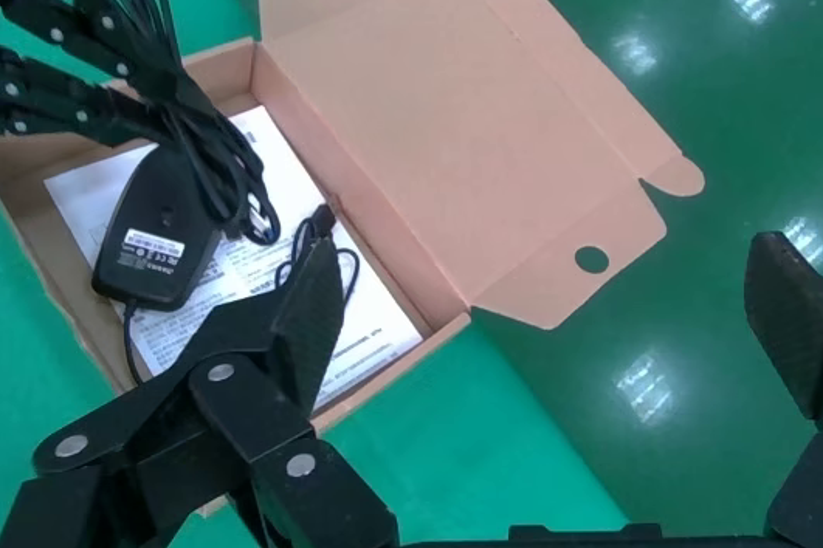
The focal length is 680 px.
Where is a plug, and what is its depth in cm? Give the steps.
Location: (160, 240)
Endpoints: (115, 214), (213, 253)
Span in the image = sqrt((213 - 115)**2 + (253 - 214)**2) = 105 px
Real span ~ 5.7 cm
Distance from the camera = focal length * real span / span in the image = 680 * 5.7 / 105 = 36.9 cm
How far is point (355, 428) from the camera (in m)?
0.402
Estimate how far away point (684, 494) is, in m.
0.432
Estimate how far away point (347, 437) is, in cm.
39.7
